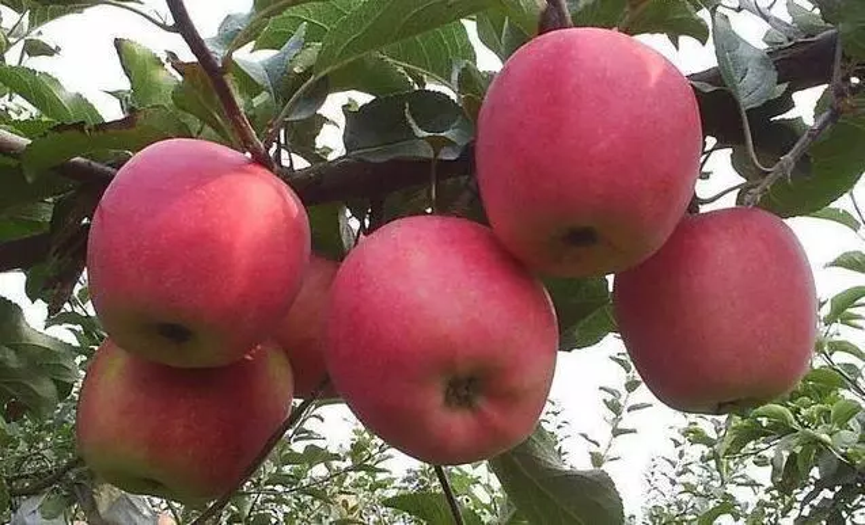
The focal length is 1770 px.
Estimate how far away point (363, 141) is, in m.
0.666
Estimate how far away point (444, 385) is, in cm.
57.4
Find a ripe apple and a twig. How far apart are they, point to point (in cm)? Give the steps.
Ripe apple: at (587, 152), depth ~ 56.3 cm
Twig: at (807, 136), depth ~ 62.5 cm
Gap in the image plane ~ 8.4 cm
Depth gap = 62.5 - 56.3 = 6.2 cm
Straight-line distance = sqrt(gap in the image plane**2 + depth gap**2) = sqrt(8.4**2 + 6.2**2) = 10.4 cm
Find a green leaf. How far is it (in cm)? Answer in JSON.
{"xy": [103, 137], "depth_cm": 64.9}
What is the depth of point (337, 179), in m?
0.678
